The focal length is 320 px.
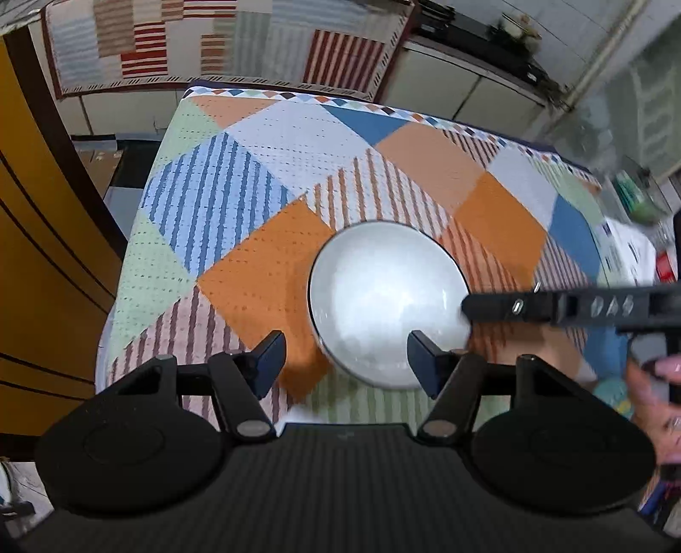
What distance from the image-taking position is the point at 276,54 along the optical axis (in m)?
0.902

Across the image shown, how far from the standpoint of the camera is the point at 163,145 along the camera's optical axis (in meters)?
0.282

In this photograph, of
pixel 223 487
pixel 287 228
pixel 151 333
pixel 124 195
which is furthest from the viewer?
pixel 124 195

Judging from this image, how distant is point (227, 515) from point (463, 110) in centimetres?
144.1

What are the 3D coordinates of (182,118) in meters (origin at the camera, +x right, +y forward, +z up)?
(-0.185, 0.303, 0.166)

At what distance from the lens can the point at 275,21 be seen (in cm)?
78.1

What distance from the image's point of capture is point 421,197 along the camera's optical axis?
333 millimetres

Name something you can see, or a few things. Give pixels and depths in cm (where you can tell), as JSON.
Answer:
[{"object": "patchwork tablecloth", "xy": [272, 183], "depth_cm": 29.1}, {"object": "white bowl", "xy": [385, 297], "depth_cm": 23.8}, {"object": "counter", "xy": [213, 43], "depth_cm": 80.8}, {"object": "white box", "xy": [630, 251]}]

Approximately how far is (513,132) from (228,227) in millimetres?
1499

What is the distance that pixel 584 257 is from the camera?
0.378 meters

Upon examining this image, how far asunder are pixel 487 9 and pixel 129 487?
1.763 metres

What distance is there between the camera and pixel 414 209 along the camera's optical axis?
12.68 inches

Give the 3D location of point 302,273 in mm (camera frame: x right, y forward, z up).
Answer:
(-34, 258, -8)

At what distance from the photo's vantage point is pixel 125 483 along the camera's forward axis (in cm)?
3.6

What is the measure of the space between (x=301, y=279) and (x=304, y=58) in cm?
99.9

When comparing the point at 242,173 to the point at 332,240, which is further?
the point at 242,173

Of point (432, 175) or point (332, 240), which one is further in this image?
point (432, 175)

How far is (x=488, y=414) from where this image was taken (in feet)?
0.778
